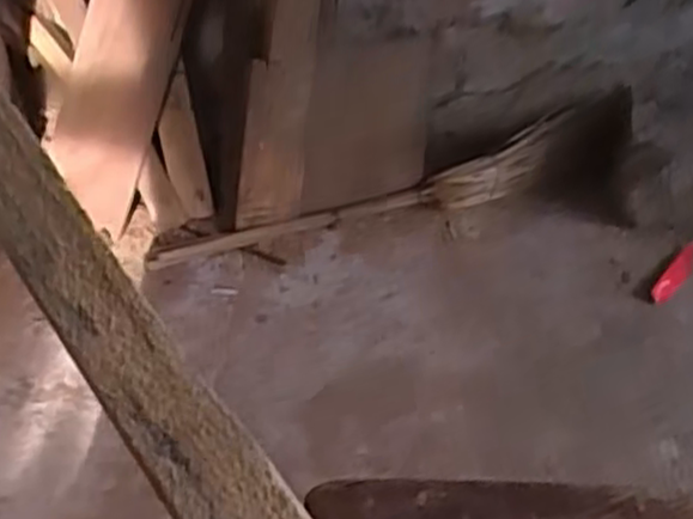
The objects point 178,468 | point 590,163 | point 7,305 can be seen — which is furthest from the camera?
point 590,163

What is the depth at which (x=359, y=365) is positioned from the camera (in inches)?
60.99

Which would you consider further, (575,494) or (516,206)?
(516,206)

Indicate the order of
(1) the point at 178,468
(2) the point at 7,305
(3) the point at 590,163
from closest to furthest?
(1) the point at 178,468
(2) the point at 7,305
(3) the point at 590,163

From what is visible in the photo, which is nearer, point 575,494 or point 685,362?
point 575,494

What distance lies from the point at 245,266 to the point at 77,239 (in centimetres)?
120.4

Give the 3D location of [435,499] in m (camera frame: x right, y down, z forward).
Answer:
(0.040, 0.108, 0.410)

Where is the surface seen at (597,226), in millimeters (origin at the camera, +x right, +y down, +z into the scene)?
(494, -65, 1785)

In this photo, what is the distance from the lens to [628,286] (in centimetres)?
171.6

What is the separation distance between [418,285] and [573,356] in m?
0.31

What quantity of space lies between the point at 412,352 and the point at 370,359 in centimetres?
7.6

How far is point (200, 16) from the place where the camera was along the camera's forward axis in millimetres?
1579

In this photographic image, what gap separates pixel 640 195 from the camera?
178.8 cm

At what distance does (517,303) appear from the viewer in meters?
1.68

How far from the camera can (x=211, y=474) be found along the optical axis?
1.269 ft

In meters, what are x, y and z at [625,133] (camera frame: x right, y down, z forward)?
(0.553, -0.251, 1.801)

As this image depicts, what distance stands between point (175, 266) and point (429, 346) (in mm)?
480

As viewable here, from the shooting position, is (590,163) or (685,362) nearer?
(685,362)

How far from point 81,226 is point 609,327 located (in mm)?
1347

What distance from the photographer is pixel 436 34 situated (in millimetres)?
1739

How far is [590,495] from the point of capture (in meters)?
0.41

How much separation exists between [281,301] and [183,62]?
1.481 ft

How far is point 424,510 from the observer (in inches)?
15.71
